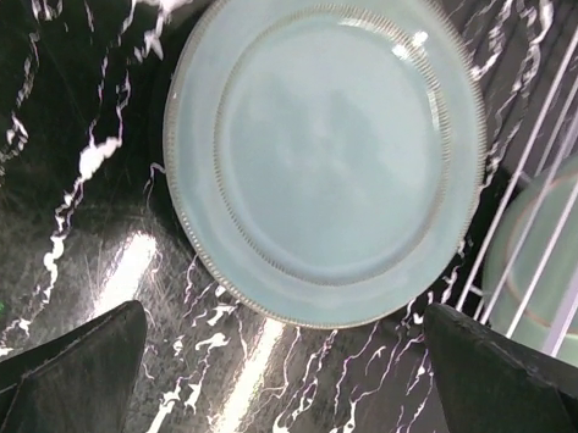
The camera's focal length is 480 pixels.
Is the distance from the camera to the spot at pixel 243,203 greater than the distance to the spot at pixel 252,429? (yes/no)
No.

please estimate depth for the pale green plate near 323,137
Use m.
Approx. 0.303 meters.

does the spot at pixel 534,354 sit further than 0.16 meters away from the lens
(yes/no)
No.

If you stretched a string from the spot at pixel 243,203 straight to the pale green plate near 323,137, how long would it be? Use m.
Approx. 0.068 meters.

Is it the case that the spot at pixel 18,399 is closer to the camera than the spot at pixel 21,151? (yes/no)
Yes.

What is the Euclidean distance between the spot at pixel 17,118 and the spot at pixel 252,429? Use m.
Approx. 0.248 meters.

